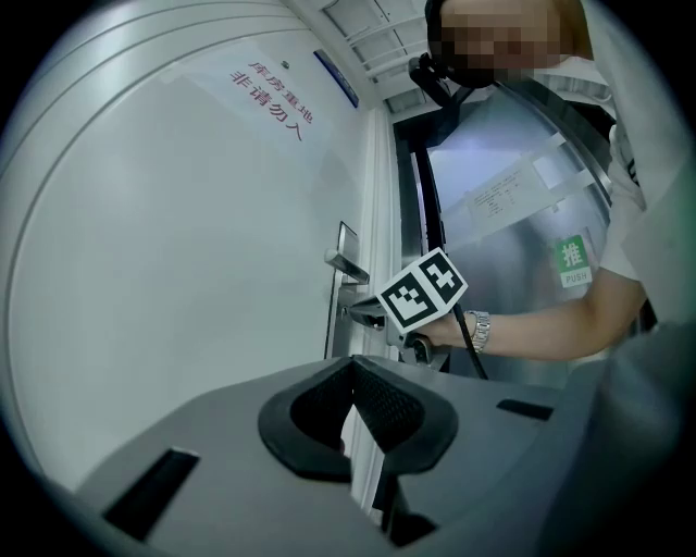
depth check: pixel (338,155) vs pixel (312,347), which is farther
pixel (338,155)
i need the depth for pixel (253,354)
183 millimetres
Work out how far pixel (240,317) is from the camera's viewpoint.
176 millimetres
Would pixel (358,242) be farther from the viewpoint than pixel (301,174)? (yes/no)
yes
